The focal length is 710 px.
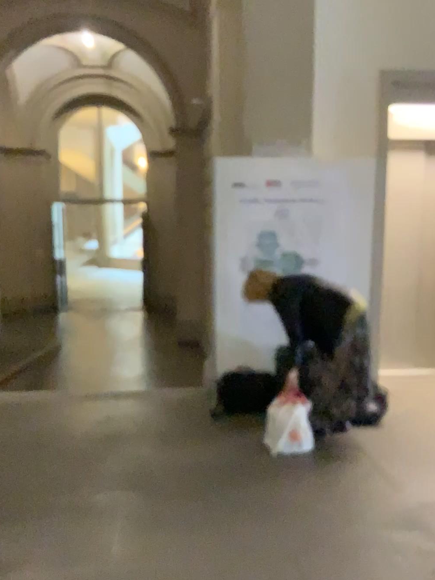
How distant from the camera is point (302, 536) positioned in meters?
3.27

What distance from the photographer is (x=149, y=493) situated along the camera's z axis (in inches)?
150

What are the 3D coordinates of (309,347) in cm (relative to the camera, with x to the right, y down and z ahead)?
(61, 38, 471)

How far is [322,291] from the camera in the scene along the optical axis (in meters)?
4.69

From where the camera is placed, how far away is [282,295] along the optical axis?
477 centimetres

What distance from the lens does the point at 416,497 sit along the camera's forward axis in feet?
12.3

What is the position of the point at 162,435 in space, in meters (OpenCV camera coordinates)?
(-0.38, 1.00, 4.82)

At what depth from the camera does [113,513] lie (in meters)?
3.53

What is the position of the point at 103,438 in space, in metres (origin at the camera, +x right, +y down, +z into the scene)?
(-0.77, 1.00, 4.72)

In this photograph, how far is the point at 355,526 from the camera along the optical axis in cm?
338

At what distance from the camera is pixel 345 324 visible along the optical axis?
4.64 meters

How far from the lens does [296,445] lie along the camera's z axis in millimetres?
4435
